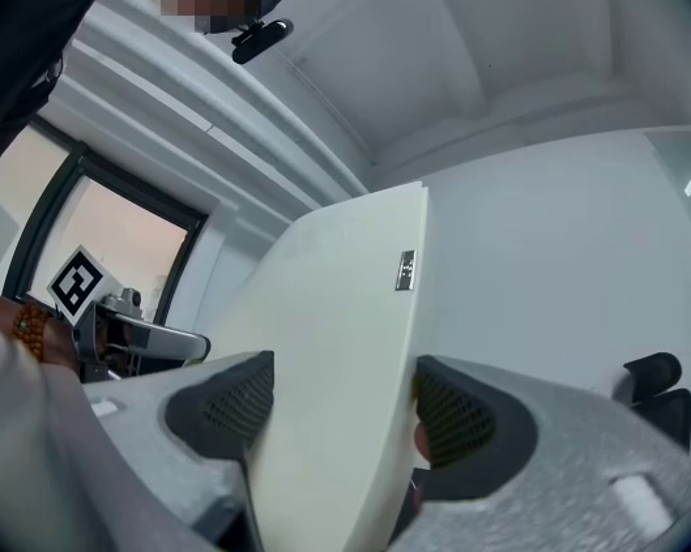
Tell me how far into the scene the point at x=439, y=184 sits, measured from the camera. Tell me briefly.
The point at x=439, y=184 is at a depth of 142.9 centimetres.
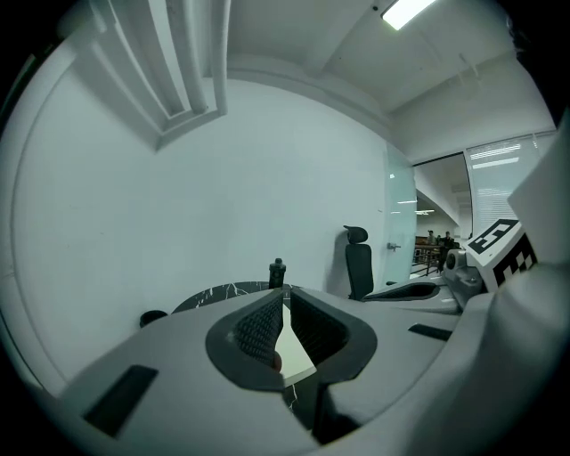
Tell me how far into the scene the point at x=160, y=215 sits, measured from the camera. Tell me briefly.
The point at x=160, y=215 is at a depth of 85.4 centimetres.
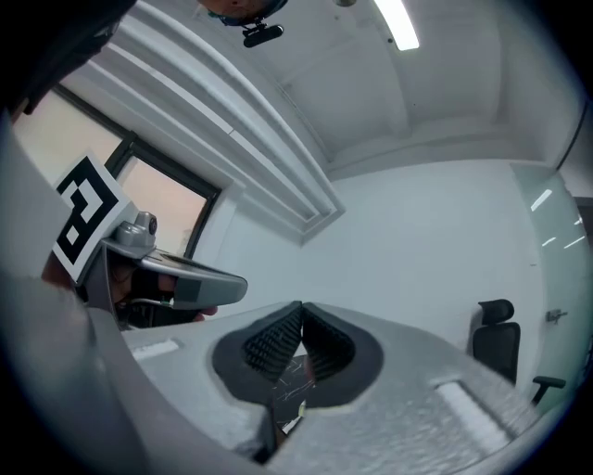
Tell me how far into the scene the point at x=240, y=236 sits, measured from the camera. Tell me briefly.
The point at x=240, y=236 is at a depth of 120.9 centimetres.
